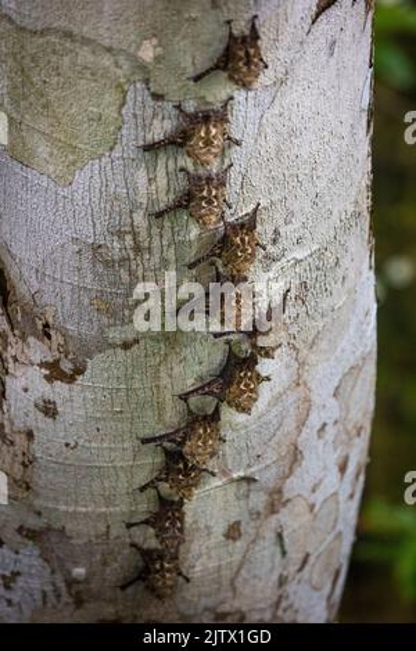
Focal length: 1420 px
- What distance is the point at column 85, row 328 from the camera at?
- 1.004m
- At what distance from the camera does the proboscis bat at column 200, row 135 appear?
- 0.930m
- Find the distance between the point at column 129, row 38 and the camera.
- 0.897m
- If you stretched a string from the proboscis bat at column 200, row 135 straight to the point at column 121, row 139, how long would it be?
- 0.052m
